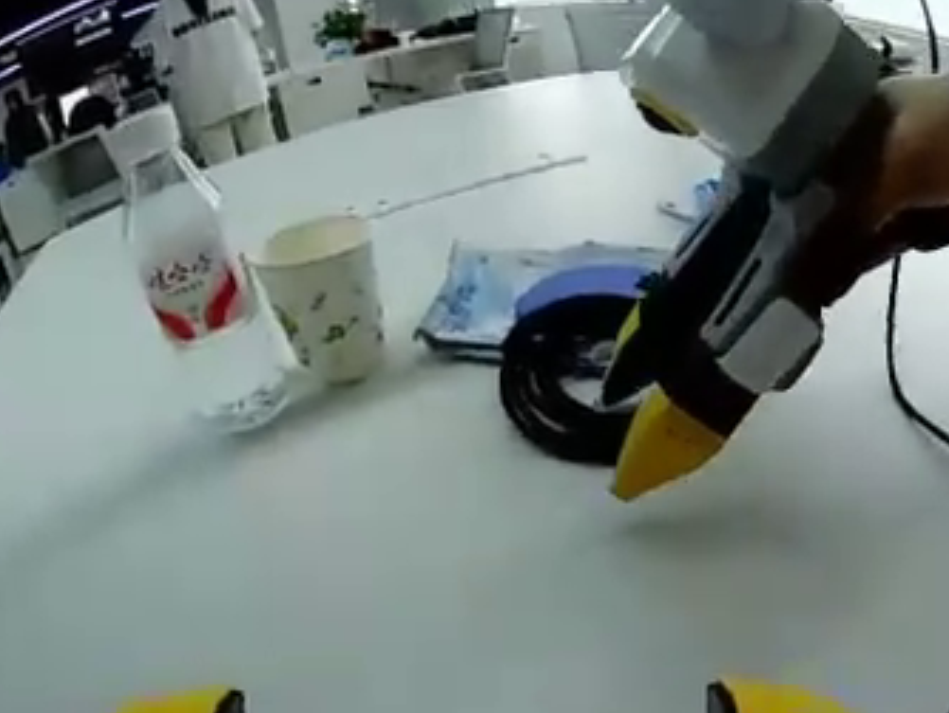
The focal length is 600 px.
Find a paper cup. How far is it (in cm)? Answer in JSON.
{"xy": [316, 265], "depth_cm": 27.8}
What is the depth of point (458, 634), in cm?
20.6
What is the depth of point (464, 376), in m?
0.323
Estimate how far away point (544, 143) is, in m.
0.672
